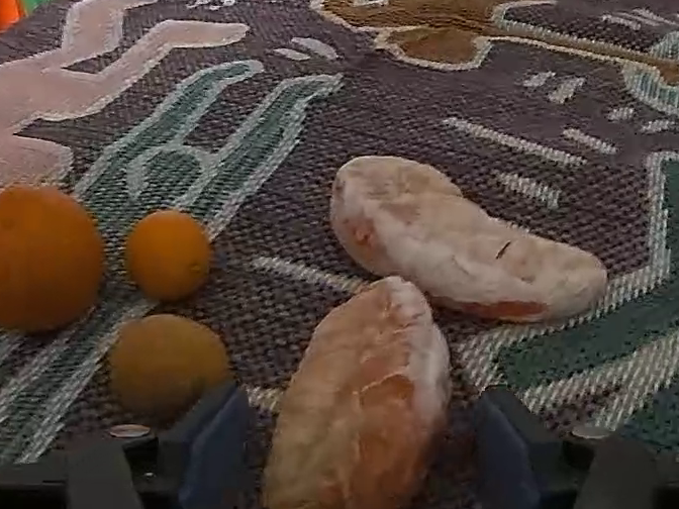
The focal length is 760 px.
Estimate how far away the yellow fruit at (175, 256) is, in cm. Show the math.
True size ≈ 2.4 cm
Endpoints: (124, 256), (210, 256)
Apparent size = 210 − 124 = 86 px
Distance from the camera = focal length × true size ÷ apparent size = 760 × 2.4 ÷ 86 = 21.2 cm
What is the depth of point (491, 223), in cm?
21.0
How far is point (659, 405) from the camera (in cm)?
16.5
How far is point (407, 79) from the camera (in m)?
0.30
